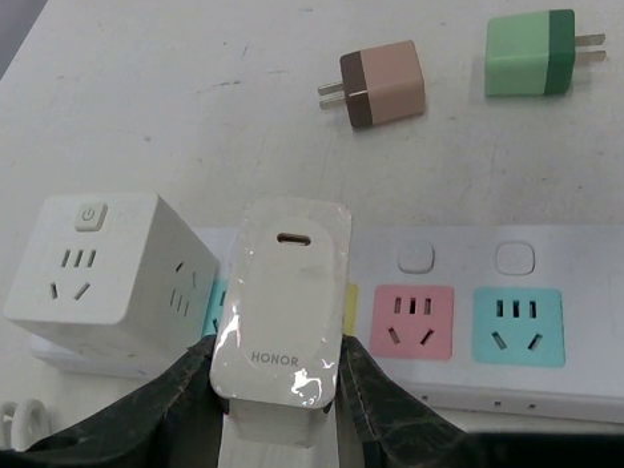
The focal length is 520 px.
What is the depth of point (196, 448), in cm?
10.4
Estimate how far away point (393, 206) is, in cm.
28.6
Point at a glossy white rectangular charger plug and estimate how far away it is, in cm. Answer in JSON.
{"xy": [284, 278], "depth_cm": 12.5}
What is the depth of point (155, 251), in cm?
20.8
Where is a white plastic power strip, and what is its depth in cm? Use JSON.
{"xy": [608, 298], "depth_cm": 20.4}
